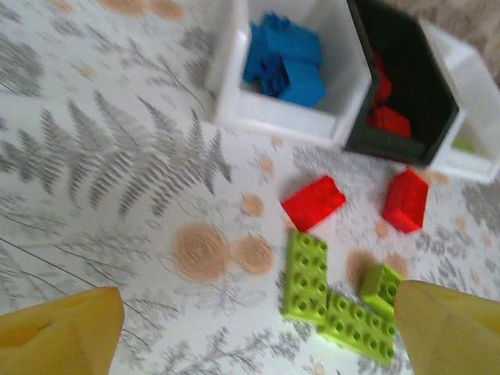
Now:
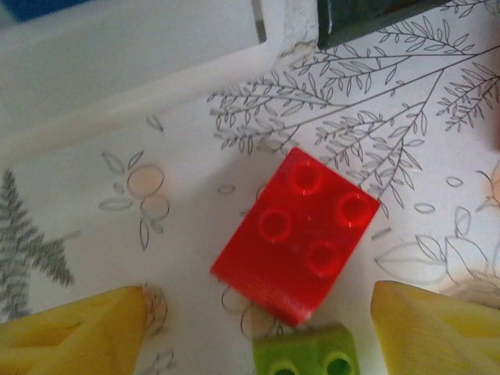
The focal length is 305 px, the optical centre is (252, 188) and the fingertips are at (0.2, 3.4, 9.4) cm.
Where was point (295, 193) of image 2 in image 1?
[325, 187]
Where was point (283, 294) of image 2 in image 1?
[313, 211]
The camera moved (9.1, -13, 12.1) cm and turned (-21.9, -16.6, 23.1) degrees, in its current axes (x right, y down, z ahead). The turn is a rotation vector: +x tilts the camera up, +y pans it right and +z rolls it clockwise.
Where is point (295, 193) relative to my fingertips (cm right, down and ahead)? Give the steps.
Match in image 1: (325, 187)
Lens distortion: small
With the camera's turn undone = (325, 187) rotated by (21.9, 16.6, -23.1) degrees = (406, 1)
Parallax in y = 1 - 193 = -192 px
Pixels from centre = 1 - 188 = -187 px
Depth = (focal length · move down - pixels from centre · move ahead) / parallax = (305 · (-13) - (-187) · 12.1) / (-192) = (-3965 - (-2262.7)) / (-192) = -1702.3 / (-192) = 8.9 cm
Right of the camera = (x - centre x) · depth / focal length = (295 - 252) · 8.9 / 305 = 1.3 cm
Down from the camera = (y - centre y) · depth / focal length = (193 - 188) · 8.9 / 305 = 0.1 cm
Offset = (right, down, depth) - fingertips = (1.3, 0.1, 8.9) - (0.2, 3.4, 9.4) = (1.1, -3.3, -0.5) cm
If I closed now, would that point be between the fingertips? no
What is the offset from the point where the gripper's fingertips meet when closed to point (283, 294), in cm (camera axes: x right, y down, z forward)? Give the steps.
Match in image 1: (313, 211)
Lens distortion: small
With the camera's turn undone = (313, 211) rotated by (21.9, 16.6, -23.1) degrees = (399, 38)
Parallax in y = 38 - 294 = -256 px
Pixels from centre = 38 - 188 = -150 px
Depth = (focal length · move down - pixels from centre · move ahead) / parallax = (305 · (-13) - (-150) · 12.1) / (-256) = (-3965 - (-1815)) / (-256) = -2150 / (-256) = 8.4 cm
Right of the camera = (x - centre x) · depth / focal length = (283 - 252) · 8.4 / 305 = 0.9 cm
Down from the camera = (y - centre y) · depth / focal length = (294 - 188) · 8.4 / 305 = 2.9 cm
Offset = (right, down, depth) - fingertips = (0.9, 2.9, 8.4) - (0.2, 3.4, 9.4) = (0.7, -0.5, -1.0) cm
If I closed now, would that point be between the fingertips? yes
